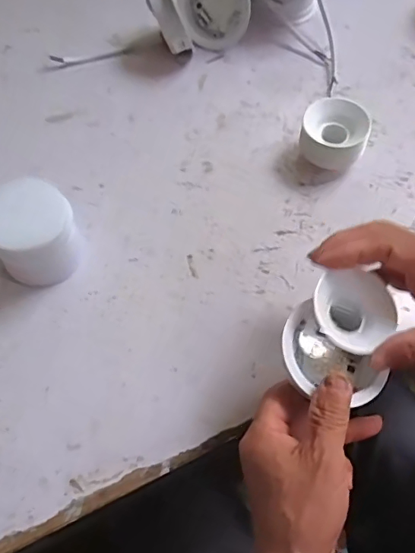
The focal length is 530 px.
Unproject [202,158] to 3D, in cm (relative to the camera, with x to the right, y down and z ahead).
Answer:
(-0.4, -10.4, 50.8)

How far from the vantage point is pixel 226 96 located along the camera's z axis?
0.553 metres

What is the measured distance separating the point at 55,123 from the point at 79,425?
0.299 meters

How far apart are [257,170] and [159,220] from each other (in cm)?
10.5

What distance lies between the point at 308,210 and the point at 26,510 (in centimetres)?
33.0

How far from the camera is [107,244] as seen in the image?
1.490 feet

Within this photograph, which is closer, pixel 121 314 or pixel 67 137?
pixel 121 314

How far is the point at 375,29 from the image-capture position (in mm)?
606

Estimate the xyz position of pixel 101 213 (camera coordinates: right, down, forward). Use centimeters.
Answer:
(-9.1, -5.1, 47.3)

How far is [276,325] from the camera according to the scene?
1.356ft

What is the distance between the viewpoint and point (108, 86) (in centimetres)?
55.9

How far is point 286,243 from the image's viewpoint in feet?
1.496

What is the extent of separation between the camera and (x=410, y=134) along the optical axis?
1.717 feet

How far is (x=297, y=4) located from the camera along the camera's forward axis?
59.4 centimetres

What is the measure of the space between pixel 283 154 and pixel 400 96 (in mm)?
140

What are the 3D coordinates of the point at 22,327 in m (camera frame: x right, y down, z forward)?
(-0.145, 0.043, 0.418)

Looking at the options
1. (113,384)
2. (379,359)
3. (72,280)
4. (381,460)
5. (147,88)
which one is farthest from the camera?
(147,88)

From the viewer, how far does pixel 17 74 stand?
0.566 meters

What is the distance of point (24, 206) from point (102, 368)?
13.0 centimetres

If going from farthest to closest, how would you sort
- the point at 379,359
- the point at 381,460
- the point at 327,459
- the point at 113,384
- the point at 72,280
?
the point at 381,460 → the point at 72,280 → the point at 113,384 → the point at 379,359 → the point at 327,459

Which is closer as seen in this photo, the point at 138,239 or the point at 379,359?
the point at 379,359

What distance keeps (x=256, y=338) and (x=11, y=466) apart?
20.2 centimetres

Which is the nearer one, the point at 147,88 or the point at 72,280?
the point at 72,280
